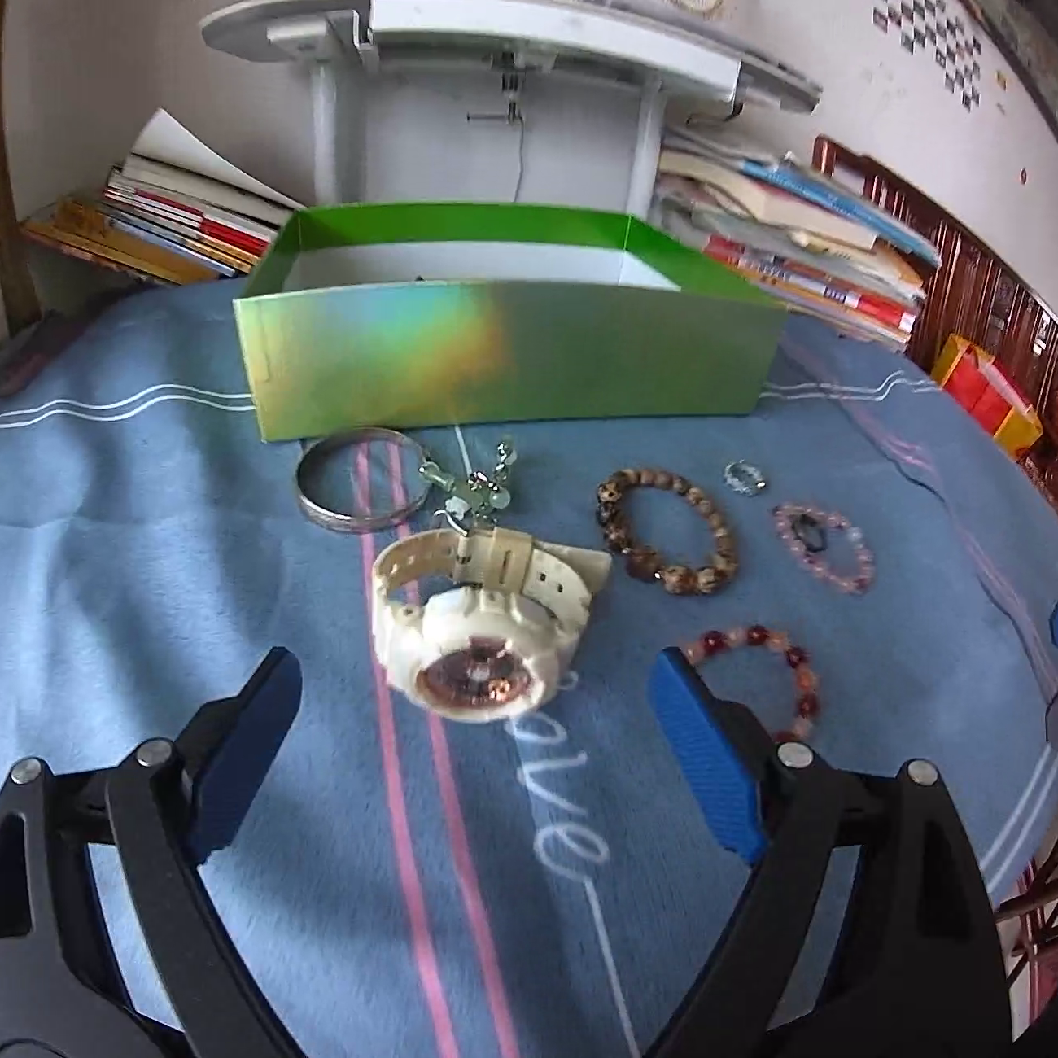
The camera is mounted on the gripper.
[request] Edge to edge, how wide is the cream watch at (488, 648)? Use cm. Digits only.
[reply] 5.4
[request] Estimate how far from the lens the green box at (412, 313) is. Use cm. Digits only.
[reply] 18.8
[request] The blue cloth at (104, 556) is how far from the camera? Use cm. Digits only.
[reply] 16.3
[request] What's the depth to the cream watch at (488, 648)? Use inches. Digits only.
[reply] 4.7
